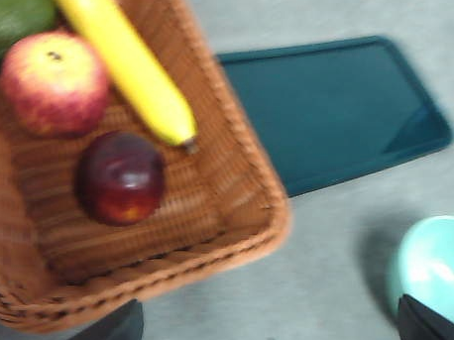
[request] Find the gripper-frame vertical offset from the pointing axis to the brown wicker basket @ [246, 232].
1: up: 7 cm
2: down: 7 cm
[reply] 2
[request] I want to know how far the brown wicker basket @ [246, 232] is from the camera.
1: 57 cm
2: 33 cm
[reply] 2
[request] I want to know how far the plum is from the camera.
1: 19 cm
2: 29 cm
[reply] 2
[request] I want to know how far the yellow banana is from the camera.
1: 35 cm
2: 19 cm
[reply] 1
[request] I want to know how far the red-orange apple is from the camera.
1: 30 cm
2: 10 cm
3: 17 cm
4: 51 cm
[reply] 1
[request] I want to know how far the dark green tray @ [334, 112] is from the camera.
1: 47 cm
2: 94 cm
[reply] 1
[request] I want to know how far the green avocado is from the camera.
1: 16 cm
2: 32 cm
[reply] 2
